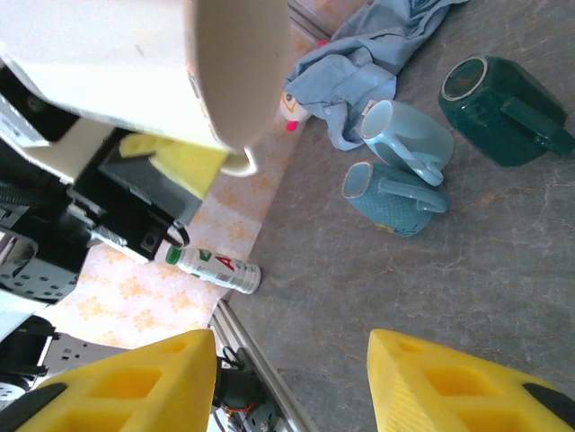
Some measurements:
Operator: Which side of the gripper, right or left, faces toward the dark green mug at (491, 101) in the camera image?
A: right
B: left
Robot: A
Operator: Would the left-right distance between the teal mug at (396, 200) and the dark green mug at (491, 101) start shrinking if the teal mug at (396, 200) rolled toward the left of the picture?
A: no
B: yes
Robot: A
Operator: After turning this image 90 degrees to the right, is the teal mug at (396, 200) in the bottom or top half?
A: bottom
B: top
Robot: A
